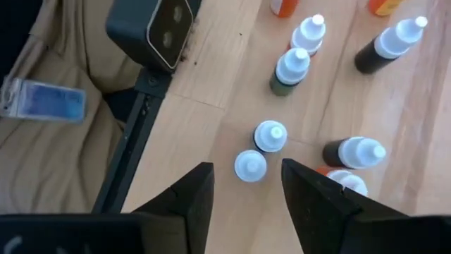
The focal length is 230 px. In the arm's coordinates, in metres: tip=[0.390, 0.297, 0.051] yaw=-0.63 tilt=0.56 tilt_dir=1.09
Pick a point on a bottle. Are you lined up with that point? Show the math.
Bottle: pixel (251, 164)
Spot straight below the gripper: (248, 167)
Gap right in the picture ≈ 0.002 m
Gap up in the picture ≈ 0.001 m
Picture right, in the arm's axes = (cos(yaw), sin(yaw)) = (cos(-0.63), sin(-0.63)) = (0.808, -0.589)
Picture up, in the arm's axes = (-sin(yaw), cos(yaw)) = (0.589, 0.808)
Move = gap right · picture right + gap up · picture up = 0.002 · (0.808, -0.589) + 0.001 · (0.589, 0.808) = (0.002, 0.000) m
Target = tip + move = (0.390, 0.297) + (0.002, 0.000) = (0.392, 0.297) m
Distance to move = √(0.002² + 0.000²) = 0.002 m
Lined up (within 0.02 m)? 0.002 < 0.02, so yes
